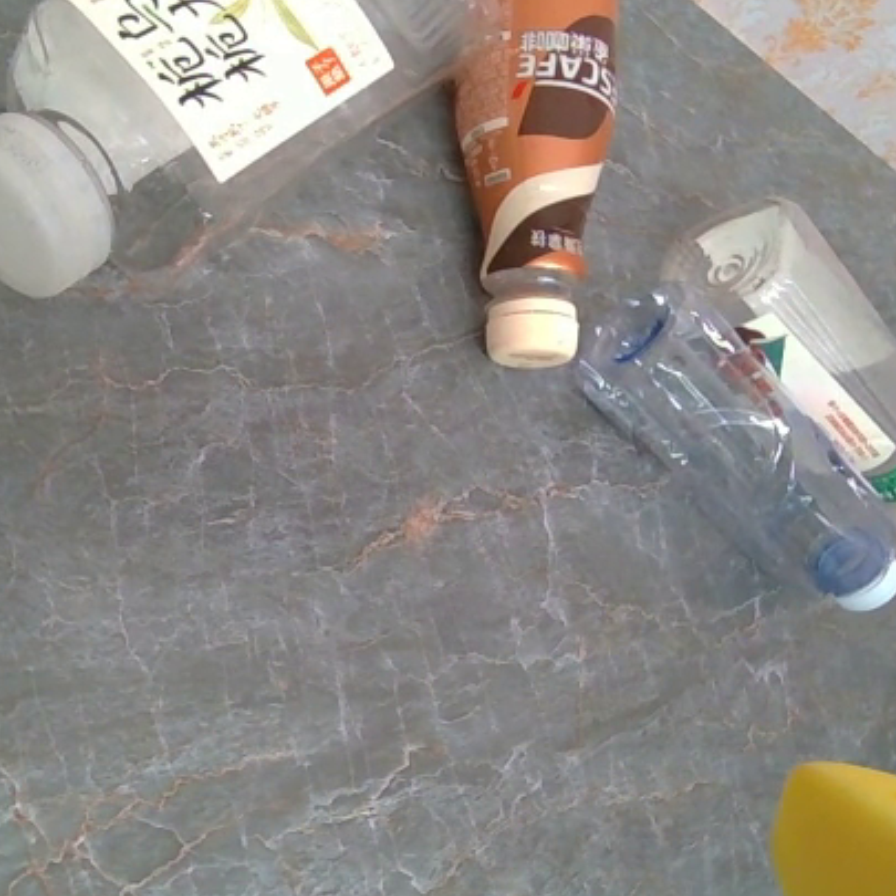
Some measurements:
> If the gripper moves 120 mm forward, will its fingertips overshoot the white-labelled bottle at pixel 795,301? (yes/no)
No.
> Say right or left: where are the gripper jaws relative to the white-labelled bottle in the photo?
Left.
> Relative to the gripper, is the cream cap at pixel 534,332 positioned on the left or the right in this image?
Right.
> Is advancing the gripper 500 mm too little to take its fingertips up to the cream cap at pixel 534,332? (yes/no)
No.
